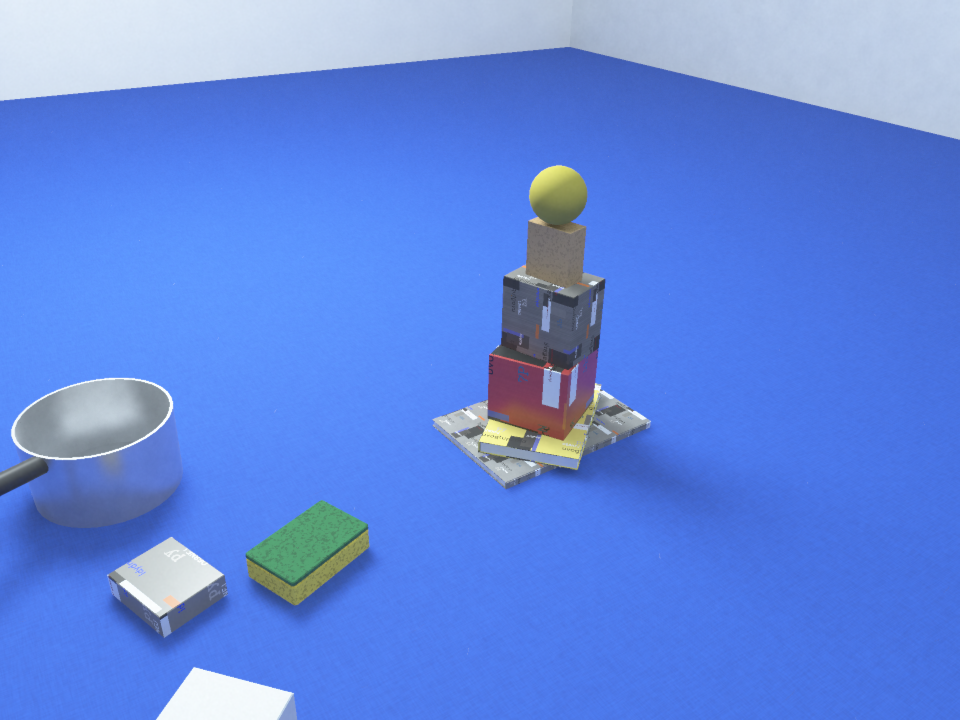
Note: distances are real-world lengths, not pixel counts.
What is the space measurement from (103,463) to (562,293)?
1.765 ft

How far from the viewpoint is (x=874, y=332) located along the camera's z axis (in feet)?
4.559

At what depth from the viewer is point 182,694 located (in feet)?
1.688

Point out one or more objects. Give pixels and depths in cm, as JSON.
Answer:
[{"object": "pot", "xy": [91, 432], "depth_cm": 105.3}]

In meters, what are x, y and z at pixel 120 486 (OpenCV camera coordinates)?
(-0.394, 0.139, 0.924)

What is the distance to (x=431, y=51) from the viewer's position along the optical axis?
11.448 feet

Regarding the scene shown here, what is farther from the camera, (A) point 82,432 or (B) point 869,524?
(A) point 82,432

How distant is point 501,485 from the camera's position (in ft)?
3.332

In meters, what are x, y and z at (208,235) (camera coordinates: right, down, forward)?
(-0.553, -0.254, 1.718)

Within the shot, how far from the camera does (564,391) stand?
3.343 feet

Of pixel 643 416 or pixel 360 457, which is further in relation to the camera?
pixel 643 416

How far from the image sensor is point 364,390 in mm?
1202

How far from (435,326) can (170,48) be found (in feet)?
6.963

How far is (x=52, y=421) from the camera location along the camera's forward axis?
101.0 centimetres

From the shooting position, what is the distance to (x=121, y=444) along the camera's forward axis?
1.069 metres

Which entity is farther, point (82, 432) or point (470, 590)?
point (82, 432)

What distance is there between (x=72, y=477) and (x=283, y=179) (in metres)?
1.284

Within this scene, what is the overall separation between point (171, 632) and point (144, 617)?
0.032 metres
